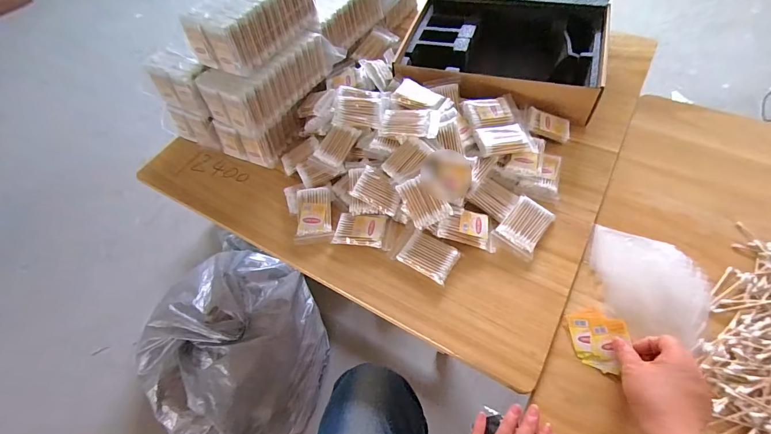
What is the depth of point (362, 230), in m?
0.56
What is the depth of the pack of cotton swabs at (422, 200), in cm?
53.2
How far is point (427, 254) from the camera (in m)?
0.52
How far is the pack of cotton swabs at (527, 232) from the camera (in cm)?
53.5
